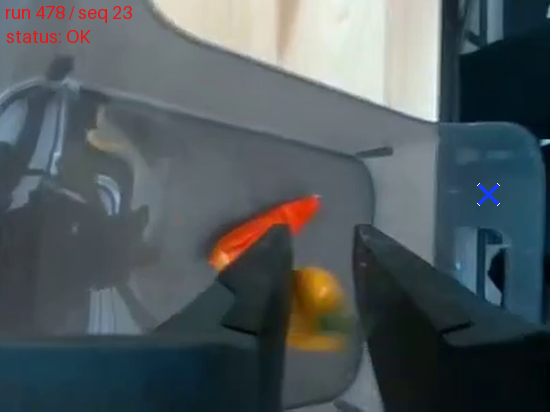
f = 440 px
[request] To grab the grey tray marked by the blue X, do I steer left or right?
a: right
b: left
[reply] a: right
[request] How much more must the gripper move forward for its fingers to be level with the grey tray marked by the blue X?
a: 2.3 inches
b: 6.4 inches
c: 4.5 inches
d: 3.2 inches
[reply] d: 3.2 inches
